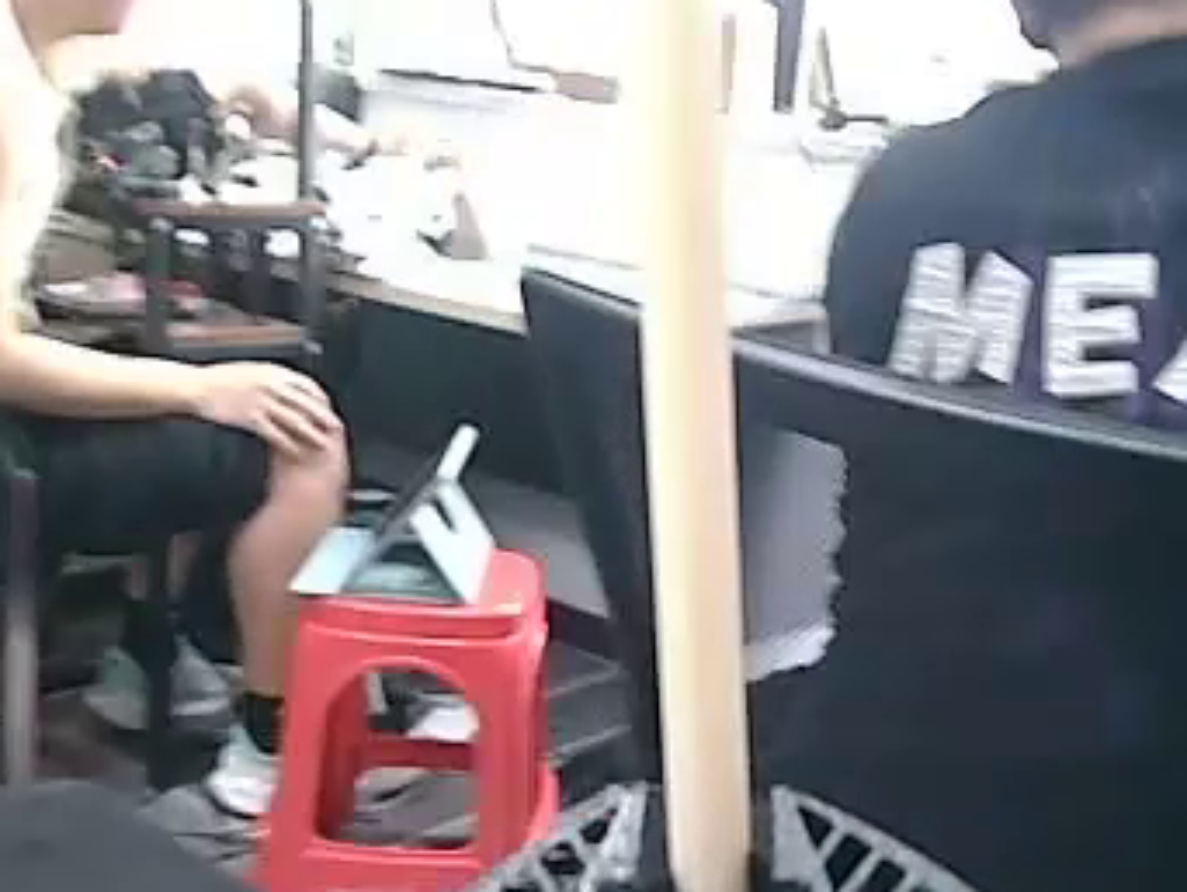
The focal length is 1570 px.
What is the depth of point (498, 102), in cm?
248.8
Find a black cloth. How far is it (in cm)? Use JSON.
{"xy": [144, 484], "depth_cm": 172.3}
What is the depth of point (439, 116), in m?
2.533
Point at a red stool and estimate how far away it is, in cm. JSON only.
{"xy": [484, 650], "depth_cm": 166.8}
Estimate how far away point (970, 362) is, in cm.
71.6
